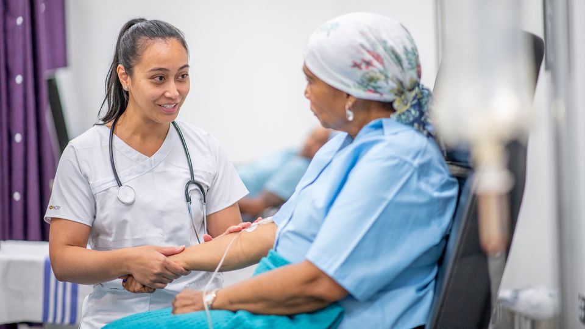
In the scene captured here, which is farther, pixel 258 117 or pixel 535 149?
pixel 258 117

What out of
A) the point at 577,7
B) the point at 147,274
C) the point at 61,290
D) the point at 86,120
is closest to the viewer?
the point at 577,7

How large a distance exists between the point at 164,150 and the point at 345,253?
0.76 m

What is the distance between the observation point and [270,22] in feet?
13.3

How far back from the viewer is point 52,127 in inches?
128

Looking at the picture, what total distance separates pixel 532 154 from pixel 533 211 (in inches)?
3.8

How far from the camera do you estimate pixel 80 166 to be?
1.66 meters

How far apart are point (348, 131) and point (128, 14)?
2785 millimetres

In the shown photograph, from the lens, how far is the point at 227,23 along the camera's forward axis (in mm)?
3988

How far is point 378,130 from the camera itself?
4.29 ft

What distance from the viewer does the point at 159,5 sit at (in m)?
3.86

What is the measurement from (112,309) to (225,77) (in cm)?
252

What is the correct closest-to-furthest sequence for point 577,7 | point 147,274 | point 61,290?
point 577,7, point 147,274, point 61,290

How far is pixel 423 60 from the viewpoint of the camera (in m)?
2.87

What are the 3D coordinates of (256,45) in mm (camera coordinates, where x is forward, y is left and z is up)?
(4051, 236, 771)

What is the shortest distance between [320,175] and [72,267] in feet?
2.31

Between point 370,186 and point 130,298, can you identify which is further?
point 130,298

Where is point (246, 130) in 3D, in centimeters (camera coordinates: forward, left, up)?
(405, 30, 22)

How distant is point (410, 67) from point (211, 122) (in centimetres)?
280

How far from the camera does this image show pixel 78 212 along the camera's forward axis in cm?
163

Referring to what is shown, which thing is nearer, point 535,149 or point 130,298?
point 535,149

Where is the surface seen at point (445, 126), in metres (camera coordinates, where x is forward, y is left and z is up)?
(1.27, -0.31, 0.08)

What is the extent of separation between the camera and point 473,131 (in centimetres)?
112
